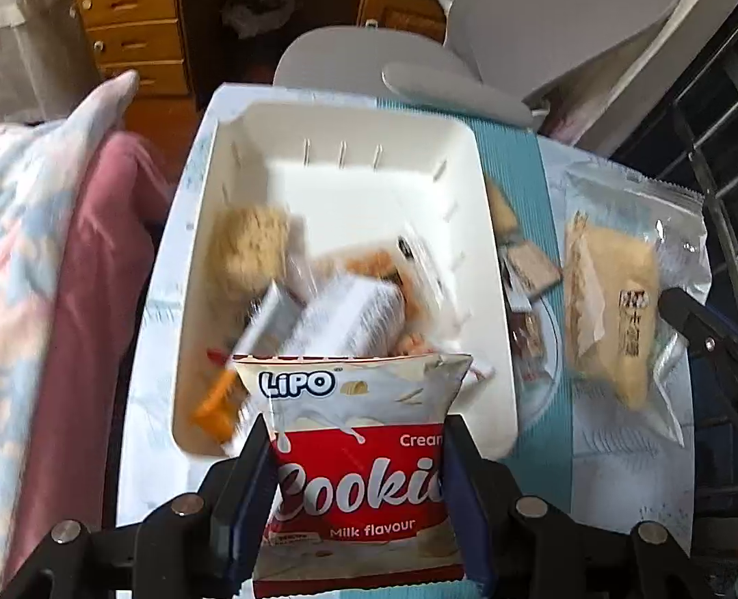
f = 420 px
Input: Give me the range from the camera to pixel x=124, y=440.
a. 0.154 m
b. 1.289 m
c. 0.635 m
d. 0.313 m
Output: d
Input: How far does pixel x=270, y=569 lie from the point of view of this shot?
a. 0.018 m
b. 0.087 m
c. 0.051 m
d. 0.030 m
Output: b
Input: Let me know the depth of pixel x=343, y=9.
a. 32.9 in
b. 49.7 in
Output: b
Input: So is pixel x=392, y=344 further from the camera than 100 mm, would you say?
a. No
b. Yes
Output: b
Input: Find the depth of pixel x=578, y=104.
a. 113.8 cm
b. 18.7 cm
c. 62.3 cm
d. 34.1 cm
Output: c
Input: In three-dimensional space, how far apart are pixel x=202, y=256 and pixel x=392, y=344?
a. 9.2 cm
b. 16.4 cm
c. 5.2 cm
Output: b
